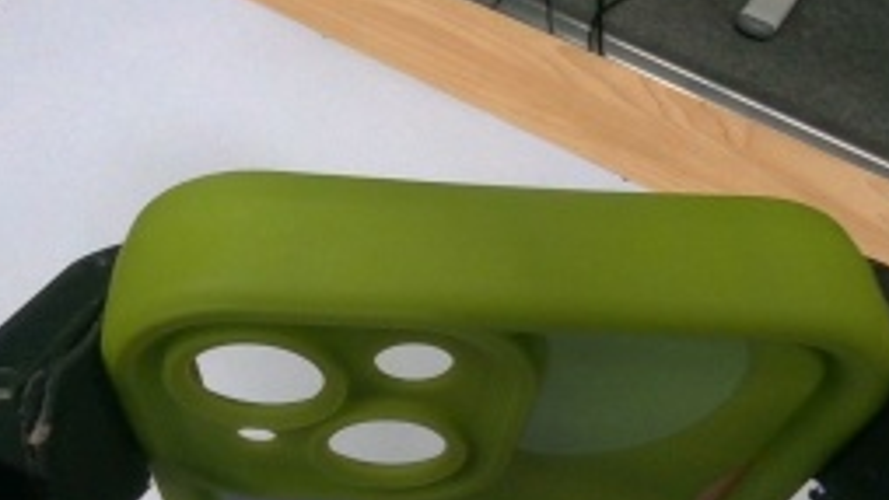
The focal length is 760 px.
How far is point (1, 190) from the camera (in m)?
0.405
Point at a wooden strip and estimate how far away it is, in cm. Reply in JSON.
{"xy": [673, 141], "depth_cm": 44.2}
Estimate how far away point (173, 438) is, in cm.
8.2
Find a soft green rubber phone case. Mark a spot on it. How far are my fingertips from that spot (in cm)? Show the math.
Where the fingertips would meet: pixel (450, 283), depth ≈ 11.2 cm
Soft green rubber phone case: pixel (488, 396), depth ≈ 7.5 cm
Ahead = object depth − fingertip depth = 7.5 − 11.2 = -3.7 cm
Right of the fingertips ≈ 0.1 cm
Down from the fingertips ≈ 0.9 cm
Distance = √(ahead² + right² + down²) = √((-3.7)² + 0.1² + 0.9²) = 3.8 cm
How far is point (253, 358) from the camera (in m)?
0.348
